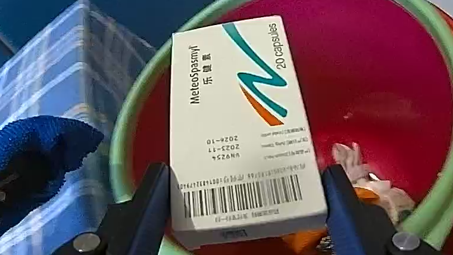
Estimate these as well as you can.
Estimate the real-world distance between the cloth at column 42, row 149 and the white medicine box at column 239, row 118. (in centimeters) Approximately 11.0 centimeters.
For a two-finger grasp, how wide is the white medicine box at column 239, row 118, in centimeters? Approximately 4.9 centimeters.
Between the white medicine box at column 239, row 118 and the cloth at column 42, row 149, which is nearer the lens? The white medicine box.
